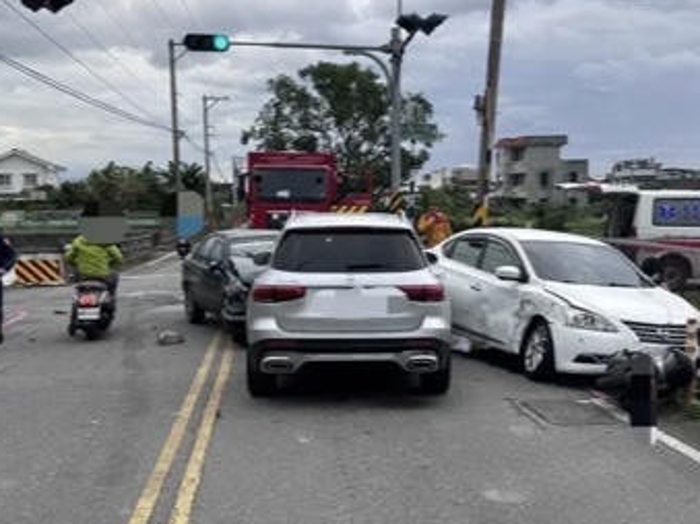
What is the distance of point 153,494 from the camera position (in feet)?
23.0

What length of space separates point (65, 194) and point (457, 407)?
212 feet

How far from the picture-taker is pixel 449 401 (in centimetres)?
1025

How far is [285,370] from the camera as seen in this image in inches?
392

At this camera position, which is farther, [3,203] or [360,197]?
[3,203]

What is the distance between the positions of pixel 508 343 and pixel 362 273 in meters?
2.50

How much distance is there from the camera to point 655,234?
68.2ft

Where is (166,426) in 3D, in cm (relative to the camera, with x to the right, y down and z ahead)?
(-153, 137, 929)

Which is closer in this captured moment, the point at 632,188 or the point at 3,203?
the point at 632,188

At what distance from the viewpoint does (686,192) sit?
21.0 m

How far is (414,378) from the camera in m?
10.8

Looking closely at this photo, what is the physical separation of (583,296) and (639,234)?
10.4 metres

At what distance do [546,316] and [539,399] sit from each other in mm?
1082

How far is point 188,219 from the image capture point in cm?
5198

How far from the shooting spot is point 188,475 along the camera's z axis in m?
7.48

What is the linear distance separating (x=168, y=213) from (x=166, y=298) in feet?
124

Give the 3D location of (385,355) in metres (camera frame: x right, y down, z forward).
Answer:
(0.32, 0.85, 9.96)

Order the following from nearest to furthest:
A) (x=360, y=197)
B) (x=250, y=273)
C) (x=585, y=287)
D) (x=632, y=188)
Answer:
(x=585, y=287) → (x=250, y=273) → (x=632, y=188) → (x=360, y=197)

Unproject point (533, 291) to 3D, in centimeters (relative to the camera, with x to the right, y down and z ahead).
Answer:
(191, 31, 1141)

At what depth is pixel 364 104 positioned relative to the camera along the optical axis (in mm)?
73617

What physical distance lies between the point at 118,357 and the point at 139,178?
6304 centimetres

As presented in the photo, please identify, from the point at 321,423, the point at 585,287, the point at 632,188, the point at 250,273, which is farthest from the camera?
the point at 632,188

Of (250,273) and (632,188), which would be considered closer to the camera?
(250,273)
